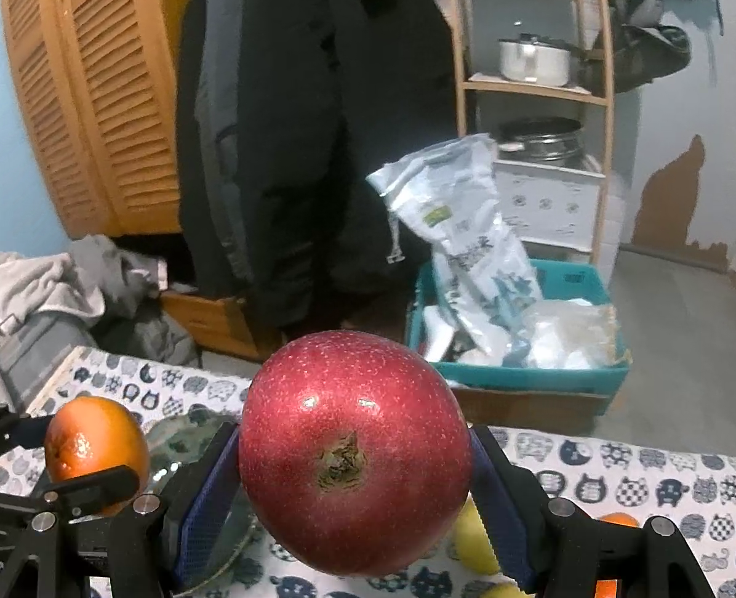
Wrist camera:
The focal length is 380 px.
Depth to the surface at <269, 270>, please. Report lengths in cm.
The camera is 63.3 centimetres from the surface at <269, 270>.
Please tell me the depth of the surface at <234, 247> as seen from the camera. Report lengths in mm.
The surface at <234, 247> sits about 687 millimetres away.
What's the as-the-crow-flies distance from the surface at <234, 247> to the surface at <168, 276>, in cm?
Roughly 51.5 centimetres in a straight line.
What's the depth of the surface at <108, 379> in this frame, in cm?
The depth is 54.2 centimetres.
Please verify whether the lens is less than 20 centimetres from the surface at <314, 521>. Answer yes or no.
yes
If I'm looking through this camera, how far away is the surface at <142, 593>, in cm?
4.2 centimetres from the camera.
